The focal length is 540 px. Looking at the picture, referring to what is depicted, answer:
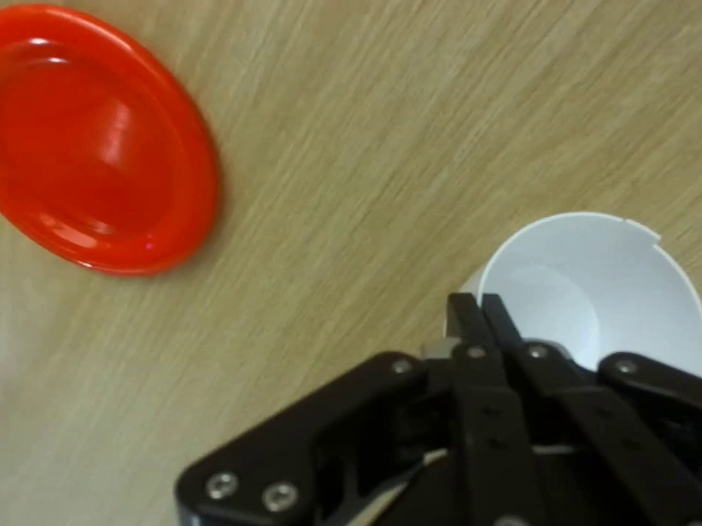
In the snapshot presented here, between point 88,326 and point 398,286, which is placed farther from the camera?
point 88,326

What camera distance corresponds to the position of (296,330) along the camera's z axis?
313 millimetres

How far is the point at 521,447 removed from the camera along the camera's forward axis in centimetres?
8.6

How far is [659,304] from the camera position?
0.603ft

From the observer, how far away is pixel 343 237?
271mm

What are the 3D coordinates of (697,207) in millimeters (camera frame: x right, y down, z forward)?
(150, -24, 224)

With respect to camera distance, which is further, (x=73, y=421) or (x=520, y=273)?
(x=73, y=421)

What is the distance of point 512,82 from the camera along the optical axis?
214 mm

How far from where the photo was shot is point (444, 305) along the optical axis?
28.1 cm

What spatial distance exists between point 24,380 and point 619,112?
1.342 ft

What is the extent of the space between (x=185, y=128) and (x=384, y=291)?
0.409 feet

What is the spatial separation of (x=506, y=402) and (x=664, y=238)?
0.181 metres

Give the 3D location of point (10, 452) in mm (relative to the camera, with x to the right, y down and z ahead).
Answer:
(-275, 154, 452)

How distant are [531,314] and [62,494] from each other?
45.1 cm

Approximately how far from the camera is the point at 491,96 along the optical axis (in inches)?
8.59

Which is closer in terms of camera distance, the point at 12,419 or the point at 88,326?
the point at 88,326

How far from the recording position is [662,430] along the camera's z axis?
109 millimetres
